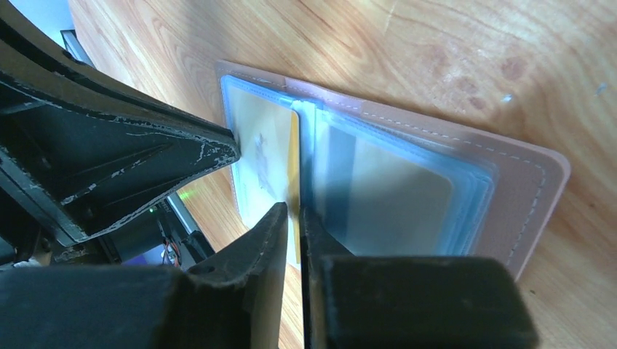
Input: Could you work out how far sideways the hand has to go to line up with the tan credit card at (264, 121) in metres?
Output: left 0.013 m
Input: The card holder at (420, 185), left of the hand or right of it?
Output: right
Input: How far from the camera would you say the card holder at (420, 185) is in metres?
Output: 0.097 m
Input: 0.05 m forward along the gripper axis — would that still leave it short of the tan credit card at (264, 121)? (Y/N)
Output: N
